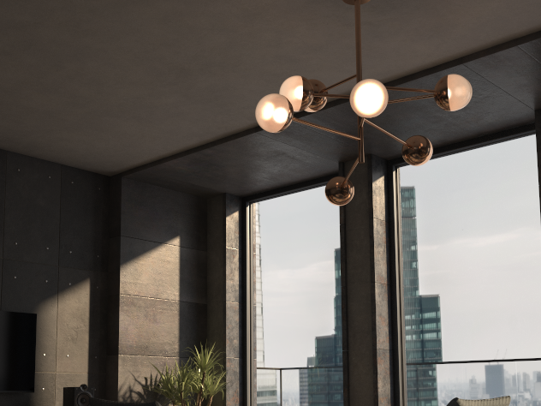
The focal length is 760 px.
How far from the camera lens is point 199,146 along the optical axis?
7002mm

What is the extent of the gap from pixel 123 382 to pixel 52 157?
2.28 metres

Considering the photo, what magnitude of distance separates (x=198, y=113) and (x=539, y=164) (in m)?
2.72

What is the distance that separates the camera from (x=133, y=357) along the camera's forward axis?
24.3 ft

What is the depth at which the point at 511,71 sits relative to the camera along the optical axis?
17.9 feet

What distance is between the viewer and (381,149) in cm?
702

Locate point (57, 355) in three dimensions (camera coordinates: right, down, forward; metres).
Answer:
(-2.02, 1.44, 7.00)

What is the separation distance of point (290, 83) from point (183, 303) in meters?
4.35

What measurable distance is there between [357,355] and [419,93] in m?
2.44

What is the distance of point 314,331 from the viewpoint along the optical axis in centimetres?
756

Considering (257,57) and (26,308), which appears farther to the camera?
(26,308)

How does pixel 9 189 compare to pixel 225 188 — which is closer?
pixel 9 189

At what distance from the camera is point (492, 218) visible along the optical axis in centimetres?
652

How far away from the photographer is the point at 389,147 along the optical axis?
698 centimetres

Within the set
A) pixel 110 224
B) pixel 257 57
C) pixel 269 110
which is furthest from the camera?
pixel 110 224

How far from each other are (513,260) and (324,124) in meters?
1.93

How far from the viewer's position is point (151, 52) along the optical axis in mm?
5171

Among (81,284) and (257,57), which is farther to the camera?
(81,284)

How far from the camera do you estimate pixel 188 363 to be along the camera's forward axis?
793 centimetres

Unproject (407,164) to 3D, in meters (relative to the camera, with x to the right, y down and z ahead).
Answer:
(1.27, -0.35, 7.20)

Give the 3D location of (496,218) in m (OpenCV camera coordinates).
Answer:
(1.91, 0.14, 6.49)

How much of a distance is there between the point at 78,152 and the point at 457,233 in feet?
11.6

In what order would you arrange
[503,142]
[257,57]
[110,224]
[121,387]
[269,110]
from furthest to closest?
[110,224] → [121,387] → [503,142] → [257,57] → [269,110]
